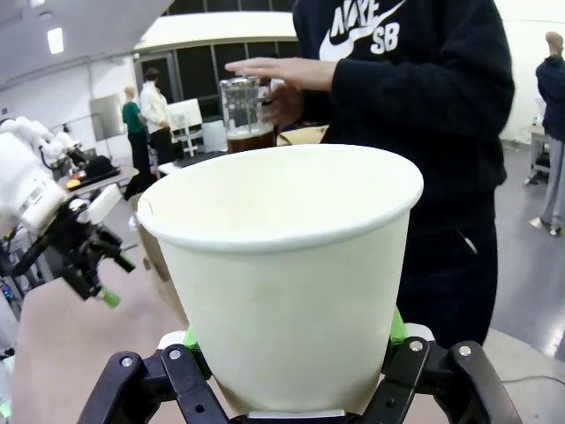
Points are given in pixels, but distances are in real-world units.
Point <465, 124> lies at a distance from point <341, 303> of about 0.388 metres.
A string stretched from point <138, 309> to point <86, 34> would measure 4.442 metres.
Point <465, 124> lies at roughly 0.355 metres from the camera.
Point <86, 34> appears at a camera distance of 3.246 metres.
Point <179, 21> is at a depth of 5.224 metres.
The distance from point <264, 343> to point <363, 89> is 0.398 metres.
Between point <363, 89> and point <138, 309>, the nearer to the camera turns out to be point <363, 89>.
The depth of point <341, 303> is 0.071 metres.
